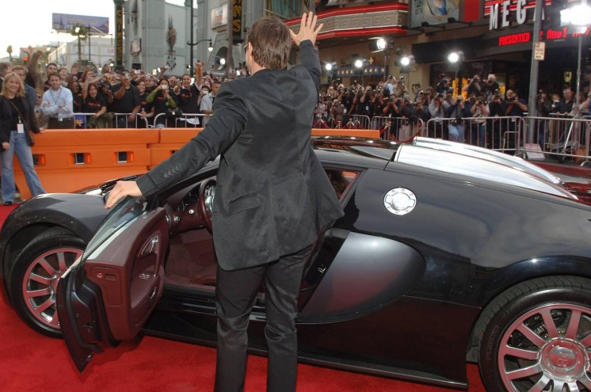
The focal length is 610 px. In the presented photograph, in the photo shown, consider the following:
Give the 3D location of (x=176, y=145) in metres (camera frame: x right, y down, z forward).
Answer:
(-1.94, -0.83, 9.94)

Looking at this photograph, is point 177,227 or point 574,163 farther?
point 574,163

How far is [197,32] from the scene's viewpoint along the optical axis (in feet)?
221

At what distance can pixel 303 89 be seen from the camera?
249 cm

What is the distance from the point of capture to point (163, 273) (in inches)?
126

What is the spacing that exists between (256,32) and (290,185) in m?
0.64

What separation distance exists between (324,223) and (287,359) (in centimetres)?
60

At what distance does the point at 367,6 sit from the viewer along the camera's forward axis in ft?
103

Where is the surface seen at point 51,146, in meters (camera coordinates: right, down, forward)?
(-3.51, -0.72, 8.82)

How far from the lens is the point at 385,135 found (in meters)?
16.1

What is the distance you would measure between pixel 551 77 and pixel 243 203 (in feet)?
78.6

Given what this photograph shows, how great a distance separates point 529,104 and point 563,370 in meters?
12.6

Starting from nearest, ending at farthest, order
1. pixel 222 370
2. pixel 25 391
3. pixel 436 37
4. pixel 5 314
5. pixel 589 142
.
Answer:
pixel 222 370 → pixel 25 391 → pixel 5 314 → pixel 589 142 → pixel 436 37

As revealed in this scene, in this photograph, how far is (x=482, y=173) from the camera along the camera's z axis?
341cm

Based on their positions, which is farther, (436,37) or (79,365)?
(436,37)

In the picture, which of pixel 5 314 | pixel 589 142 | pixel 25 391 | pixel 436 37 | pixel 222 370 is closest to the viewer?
pixel 222 370

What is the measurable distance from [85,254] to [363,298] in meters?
1.35

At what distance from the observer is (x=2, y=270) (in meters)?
4.08

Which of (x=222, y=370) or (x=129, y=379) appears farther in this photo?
(x=129, y=379)

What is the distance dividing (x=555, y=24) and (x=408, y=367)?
13.5m

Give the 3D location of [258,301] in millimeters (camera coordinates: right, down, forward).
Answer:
(-200, 573, 3334)

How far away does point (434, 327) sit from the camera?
118 inches

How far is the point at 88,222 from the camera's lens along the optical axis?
3.88m
